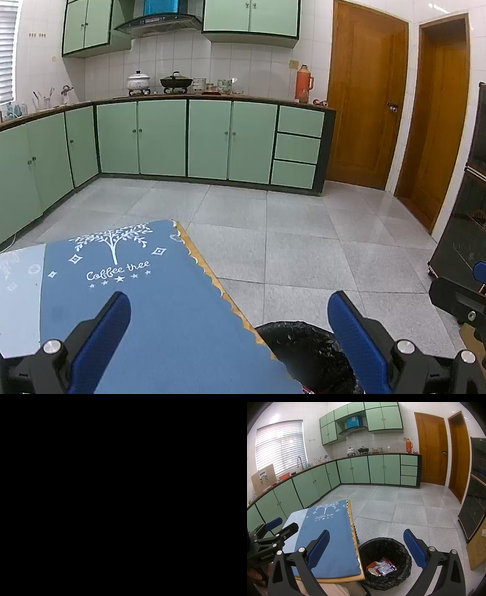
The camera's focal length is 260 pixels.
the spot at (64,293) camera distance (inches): 13.9
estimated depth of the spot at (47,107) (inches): 72.1
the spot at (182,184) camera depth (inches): 87.2
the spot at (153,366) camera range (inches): 10.5
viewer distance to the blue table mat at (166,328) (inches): 13.0
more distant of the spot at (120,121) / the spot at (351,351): spot at (120,121)
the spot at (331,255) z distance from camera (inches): 55.4
